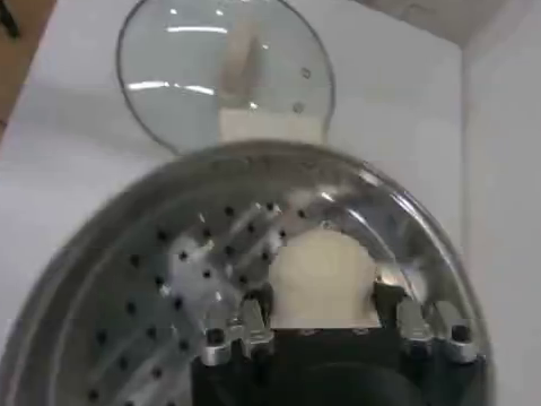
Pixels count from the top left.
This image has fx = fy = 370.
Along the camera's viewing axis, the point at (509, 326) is 424 mm out.
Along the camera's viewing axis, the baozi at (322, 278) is 192 mm out.
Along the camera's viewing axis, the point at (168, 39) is 503 mm out.
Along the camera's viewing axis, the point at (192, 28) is 515 mm out.
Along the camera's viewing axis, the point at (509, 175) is 476 mm out.
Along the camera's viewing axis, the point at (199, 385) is 115 mm out.
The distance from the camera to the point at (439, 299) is 269 mm.
